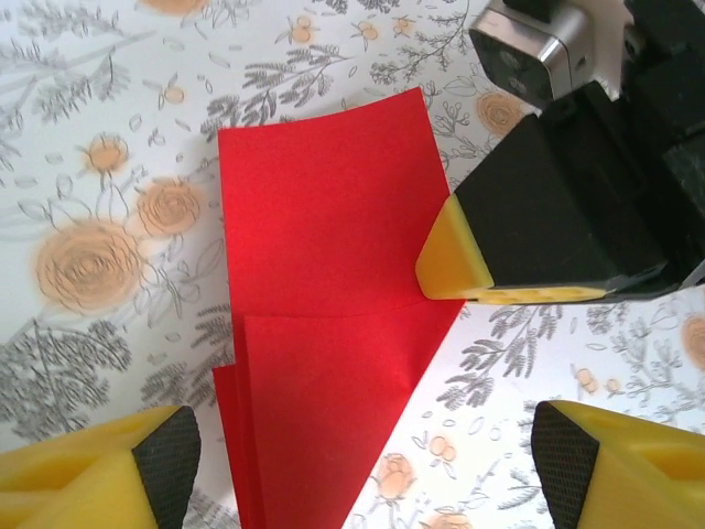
distance from the paper at <321, 277> to point <252, 107>? (Unit: mm) Answer: The distance is about 112 mm.
The paper at <321, 277> — depth? (Unit: mm) Answer: I'd estimate 185 mm.
What is the distance between point <630, 277> and point <183, 444>, measured point to point? (Unit: mm) Answer: About 122 mm.
Point <221, 248> to point <44, 44>, how far? (Unit: mm) Answer: Straight line: 135 mm.
